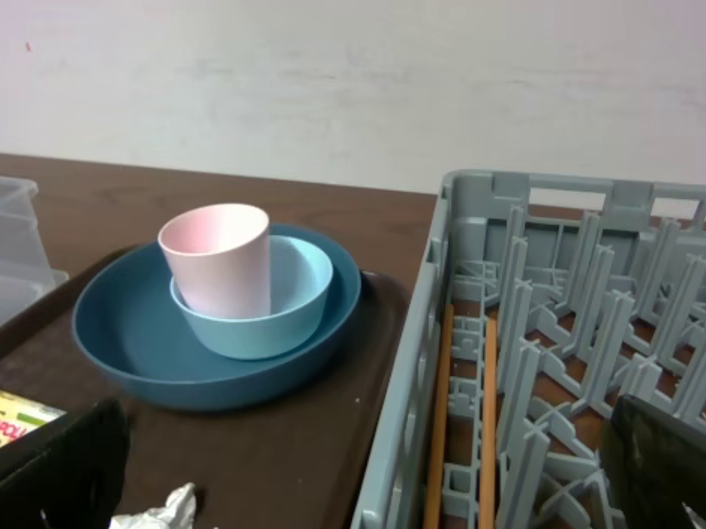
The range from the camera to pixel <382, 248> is 50.2 centimeters.
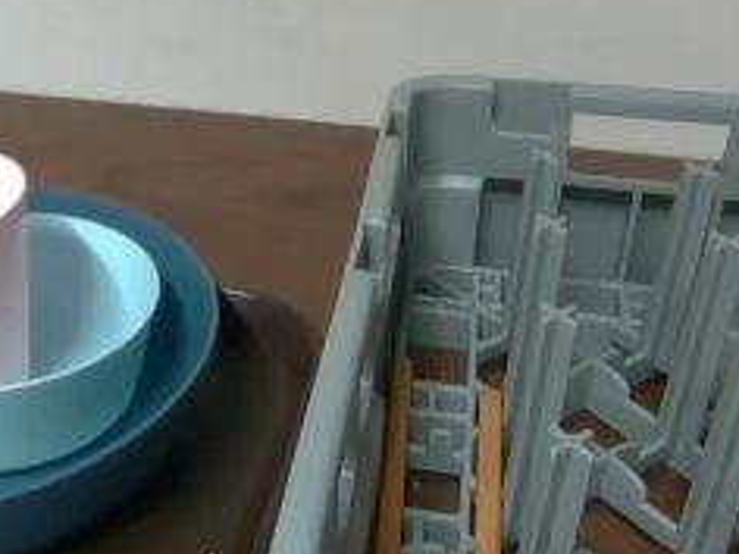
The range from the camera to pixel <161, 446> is 31.9 centimeters.
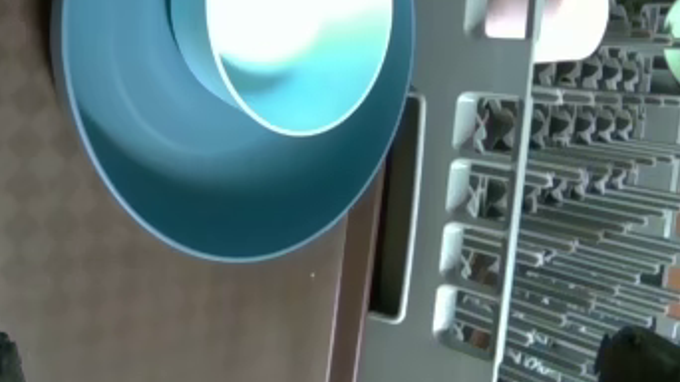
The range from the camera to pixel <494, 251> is 38.9 centimeters.
